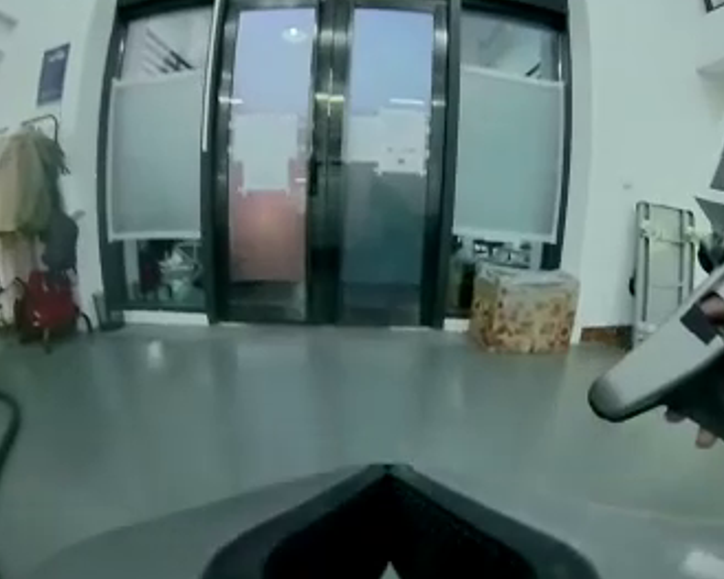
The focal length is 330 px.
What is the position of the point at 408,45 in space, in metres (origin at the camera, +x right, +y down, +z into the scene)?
(0.295, -1.677, 1.970)

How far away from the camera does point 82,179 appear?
1.936m

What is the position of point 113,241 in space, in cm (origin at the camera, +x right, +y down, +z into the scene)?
(-195.6, -38.8, 228.9)

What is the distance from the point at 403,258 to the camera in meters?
2.272

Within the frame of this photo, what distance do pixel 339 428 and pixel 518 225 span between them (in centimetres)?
189.6

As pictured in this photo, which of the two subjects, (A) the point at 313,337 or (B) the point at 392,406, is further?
(A) the point at 313,337

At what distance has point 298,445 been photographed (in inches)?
41.94

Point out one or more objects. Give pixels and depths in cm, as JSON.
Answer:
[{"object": "cardboard box", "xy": [524, 311], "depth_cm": 185.7}]

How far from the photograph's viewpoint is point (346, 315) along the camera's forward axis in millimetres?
2366

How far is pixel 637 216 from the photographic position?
1856 millimetres

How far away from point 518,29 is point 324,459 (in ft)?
9.667

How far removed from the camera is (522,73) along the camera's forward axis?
6.630ft

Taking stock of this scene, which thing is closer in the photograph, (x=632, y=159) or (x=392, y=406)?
(x=392, y=406)

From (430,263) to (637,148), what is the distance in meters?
1.713

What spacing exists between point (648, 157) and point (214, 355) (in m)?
3.159

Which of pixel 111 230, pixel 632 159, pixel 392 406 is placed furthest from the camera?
pixel 111 230

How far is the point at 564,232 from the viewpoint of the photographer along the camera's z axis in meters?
2.156

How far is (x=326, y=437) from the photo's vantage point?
112.5 centimetres
